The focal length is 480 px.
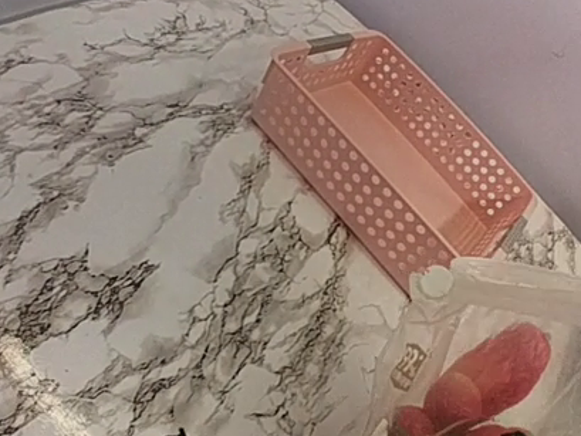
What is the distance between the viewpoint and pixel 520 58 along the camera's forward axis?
658 millimetres

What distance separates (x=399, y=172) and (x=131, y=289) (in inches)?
13.61

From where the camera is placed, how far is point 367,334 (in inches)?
16.17

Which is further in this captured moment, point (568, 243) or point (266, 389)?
point (568, 243)

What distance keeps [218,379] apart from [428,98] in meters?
0.415

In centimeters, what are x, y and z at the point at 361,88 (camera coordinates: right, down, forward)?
(9.3, -17.2, 61.7)

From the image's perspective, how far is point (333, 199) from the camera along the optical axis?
46.5cm

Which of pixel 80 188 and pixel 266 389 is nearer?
pixel 266 389

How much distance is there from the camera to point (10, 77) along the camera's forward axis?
0.393m

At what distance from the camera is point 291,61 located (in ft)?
1.553

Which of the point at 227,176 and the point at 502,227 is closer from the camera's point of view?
the point at 227,176

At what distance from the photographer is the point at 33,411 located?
10.37 inches

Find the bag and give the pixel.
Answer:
(500,395)

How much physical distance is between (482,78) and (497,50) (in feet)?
0.182

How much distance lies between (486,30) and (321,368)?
58.5 centimetres

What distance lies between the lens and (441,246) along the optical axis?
0.399 meters

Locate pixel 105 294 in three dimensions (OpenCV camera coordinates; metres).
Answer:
(-0.135, 0.055, 0.331)

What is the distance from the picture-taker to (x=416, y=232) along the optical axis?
411 mm
